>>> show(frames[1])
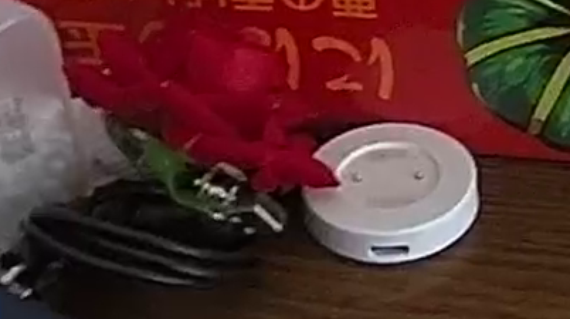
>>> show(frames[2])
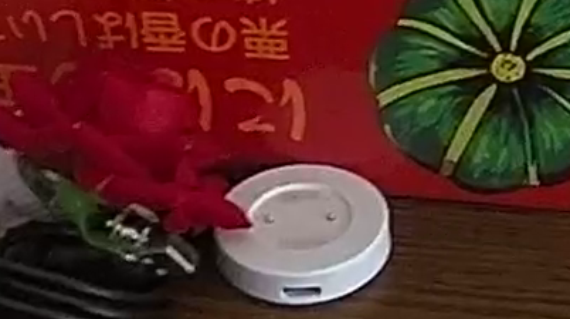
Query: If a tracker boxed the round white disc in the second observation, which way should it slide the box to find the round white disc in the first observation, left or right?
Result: Right.
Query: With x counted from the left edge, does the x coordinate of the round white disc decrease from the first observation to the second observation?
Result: Yes.
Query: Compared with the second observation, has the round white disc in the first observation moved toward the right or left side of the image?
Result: Right.
